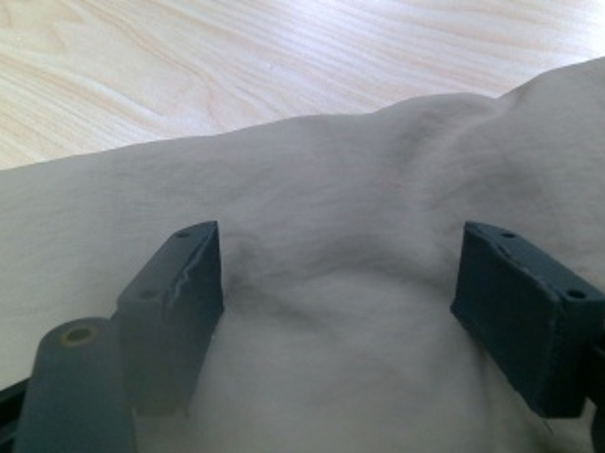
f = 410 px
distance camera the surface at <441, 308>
The camera is 12.7 cm from the surface at <441, 308>.
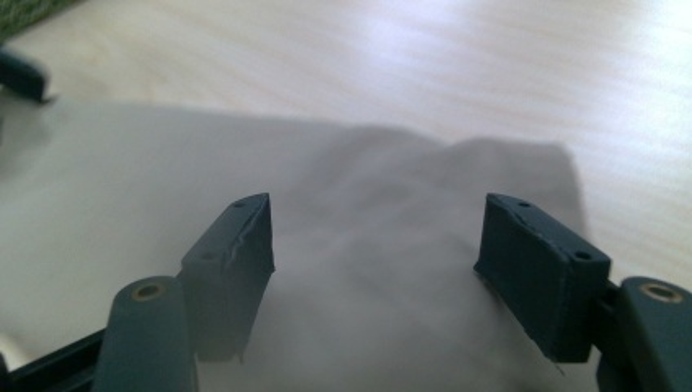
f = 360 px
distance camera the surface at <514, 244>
The camera is 9.0 cm from the surface at <514, 244>.
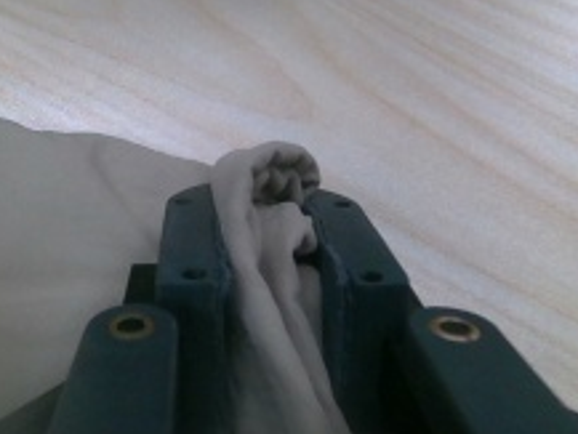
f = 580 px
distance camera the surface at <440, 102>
The camera is 14.4 cm from the surface at <440, 102>.
